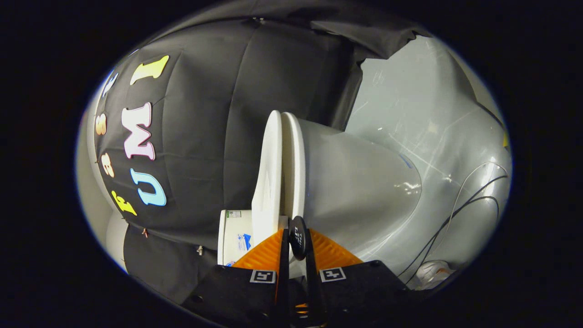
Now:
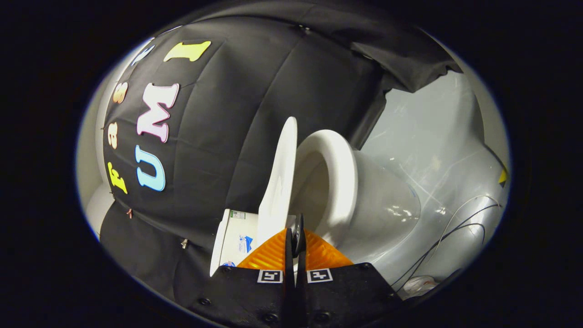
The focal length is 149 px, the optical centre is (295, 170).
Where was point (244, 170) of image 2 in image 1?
[233, 168]
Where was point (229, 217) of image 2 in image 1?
[226, 218]
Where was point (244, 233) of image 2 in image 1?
[242, 232]
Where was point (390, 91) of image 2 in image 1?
[364, 61]
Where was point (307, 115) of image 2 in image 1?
[281, 101]
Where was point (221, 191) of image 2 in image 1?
[216, 193]
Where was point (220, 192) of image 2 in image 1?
[216, 194]
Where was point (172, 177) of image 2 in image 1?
[170, 190]
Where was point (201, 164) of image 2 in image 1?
[192, 171]
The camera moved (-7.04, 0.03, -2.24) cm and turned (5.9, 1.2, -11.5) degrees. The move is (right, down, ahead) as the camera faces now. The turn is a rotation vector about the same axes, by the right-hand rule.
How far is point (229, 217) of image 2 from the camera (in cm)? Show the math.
In image 1: (226, 218)
Lens distortion: too large to triangulate
Depth by eye ≈ 51.7 cm
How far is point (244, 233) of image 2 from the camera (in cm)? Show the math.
In image 1: (242, 232)
Lens distortion: too large to triangulate
Depth by eye ≈ 45.9 cm
